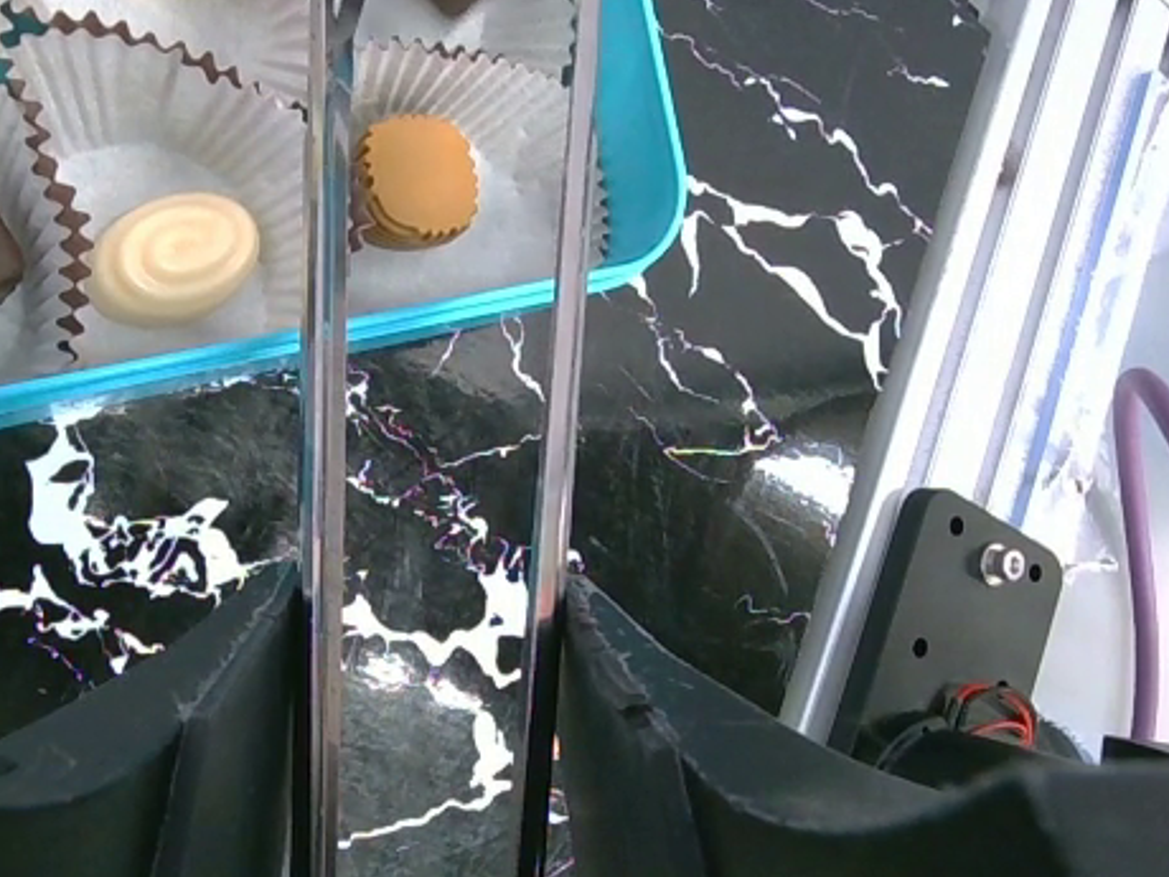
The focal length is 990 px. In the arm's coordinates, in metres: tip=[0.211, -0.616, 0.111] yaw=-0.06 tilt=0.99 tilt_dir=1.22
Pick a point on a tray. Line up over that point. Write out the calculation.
Tray: pixel (639, 148)
Spot straight below the gripper: (273, 573)
Error right in the image ≈ 0.066 m
Error up in the image ≈ 0.095 m
Image right, in the arm's axes = (cos(yaw), sin(yaw)) = (cos(-0.06), sin(-0.06)) = (0.998, -0.060)
Image up, in the arm's axes = (-sin(yaw), cos(yaw)) = (0.060, 0.998)
Move = error right × image right + error up × image up = 0.066 × (0.998, -0.060) + 0.095 × (0.060, 0.998) = (0.072, 0.091) m
Target = tip + move = (0.211, -0.616) + (0.072, 0.091) = (0.283, -0.525) m
Length of the move = √(0.072² + 0.091²) = 0.116 m
Lined up before the move (within 0.02 m)? 0.116 ≥ 0.02, so no
